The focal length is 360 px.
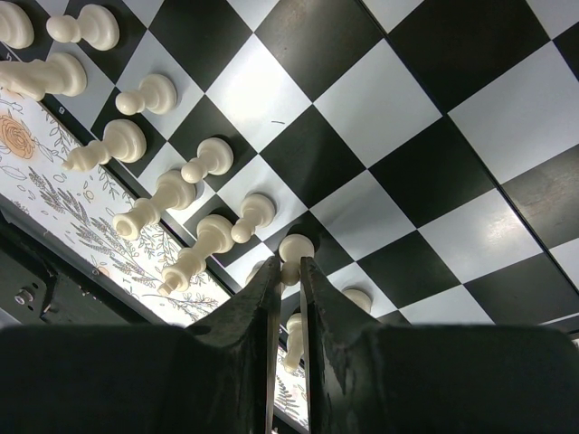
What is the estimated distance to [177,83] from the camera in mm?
142

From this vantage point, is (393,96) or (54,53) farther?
(54,53)

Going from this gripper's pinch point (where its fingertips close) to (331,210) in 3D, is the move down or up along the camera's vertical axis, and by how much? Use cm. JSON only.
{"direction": "up", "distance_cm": 2.4}

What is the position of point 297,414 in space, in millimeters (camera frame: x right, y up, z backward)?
(3, -148, -269)

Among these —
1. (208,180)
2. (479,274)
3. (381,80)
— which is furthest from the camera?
(208,180)

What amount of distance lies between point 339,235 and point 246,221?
40mm

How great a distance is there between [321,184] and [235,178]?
0.04 m

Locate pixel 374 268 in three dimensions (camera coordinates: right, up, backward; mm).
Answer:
(36, -21, -156)

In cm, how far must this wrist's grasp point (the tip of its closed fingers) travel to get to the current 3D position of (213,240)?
3.9

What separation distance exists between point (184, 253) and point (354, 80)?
97mm

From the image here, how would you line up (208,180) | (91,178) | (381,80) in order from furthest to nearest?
1. (91,178)
2. (208,180)
3. (381,80)

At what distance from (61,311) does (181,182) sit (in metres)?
0.23

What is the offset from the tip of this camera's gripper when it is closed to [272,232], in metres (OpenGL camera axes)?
(-0.008, 0.014, -0.016)

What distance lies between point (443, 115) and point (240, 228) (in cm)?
8.4

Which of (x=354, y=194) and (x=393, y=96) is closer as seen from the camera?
(x=393, y=96)

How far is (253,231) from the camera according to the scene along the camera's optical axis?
5.76 inches

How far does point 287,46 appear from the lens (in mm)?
121

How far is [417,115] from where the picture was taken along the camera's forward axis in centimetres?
11.8

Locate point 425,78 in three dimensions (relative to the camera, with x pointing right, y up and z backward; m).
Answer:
(0.042, 0.045, -0.112)

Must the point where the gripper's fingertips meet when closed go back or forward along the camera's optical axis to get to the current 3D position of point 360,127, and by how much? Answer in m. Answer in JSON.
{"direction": "back", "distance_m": 0.022}

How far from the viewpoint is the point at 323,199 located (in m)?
0.15

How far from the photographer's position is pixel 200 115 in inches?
5.74

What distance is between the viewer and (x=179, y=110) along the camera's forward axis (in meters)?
0.15

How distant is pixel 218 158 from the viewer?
0.14 meters

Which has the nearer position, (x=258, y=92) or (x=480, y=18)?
(x=480, y=18)

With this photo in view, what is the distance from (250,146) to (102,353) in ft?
0.40

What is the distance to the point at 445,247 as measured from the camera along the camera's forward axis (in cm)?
14.0
